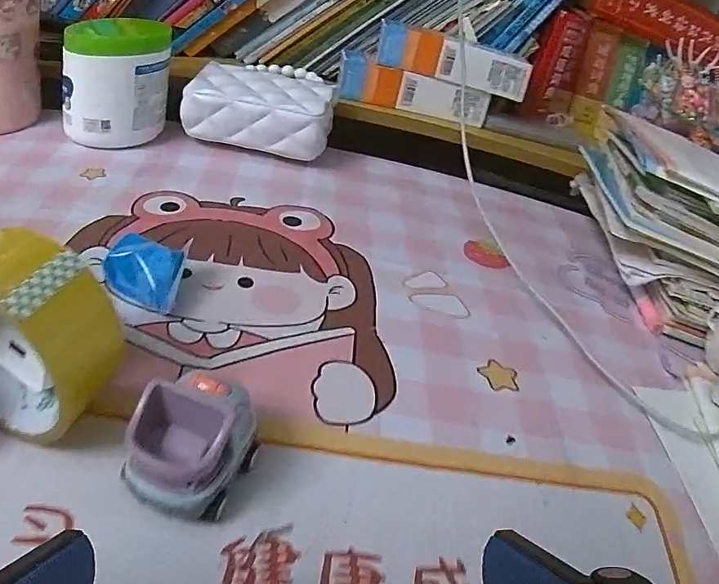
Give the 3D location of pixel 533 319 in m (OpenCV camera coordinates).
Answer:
(0.117, 0.016, 0.400)

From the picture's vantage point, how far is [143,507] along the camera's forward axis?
220mm

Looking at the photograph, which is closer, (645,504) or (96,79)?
(645,504)

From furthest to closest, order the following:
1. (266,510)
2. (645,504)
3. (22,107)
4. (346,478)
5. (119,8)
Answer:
(119,8) > (22,107) > (645,504) > (346,478) > (266,510)

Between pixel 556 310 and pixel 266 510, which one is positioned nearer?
pixel 266 510

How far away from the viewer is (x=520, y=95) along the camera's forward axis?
56.0 centimetres

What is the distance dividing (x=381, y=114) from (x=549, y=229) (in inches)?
7.32

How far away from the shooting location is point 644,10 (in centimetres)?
56.5

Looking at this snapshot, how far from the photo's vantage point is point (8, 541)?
0.189 metres

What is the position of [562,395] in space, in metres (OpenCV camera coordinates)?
(0.120, 0.057, 0.340)

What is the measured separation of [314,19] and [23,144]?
30.3 cm

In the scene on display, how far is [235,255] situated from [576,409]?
0.227 metres

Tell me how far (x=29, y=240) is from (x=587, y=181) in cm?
50.9

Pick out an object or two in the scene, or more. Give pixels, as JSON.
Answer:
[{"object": "white charger", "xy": [21, 349]}]

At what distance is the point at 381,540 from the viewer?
234 millimetres

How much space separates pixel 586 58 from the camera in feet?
2.065

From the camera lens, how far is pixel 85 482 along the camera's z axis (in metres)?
0.222

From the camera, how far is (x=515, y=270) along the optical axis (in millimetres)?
448
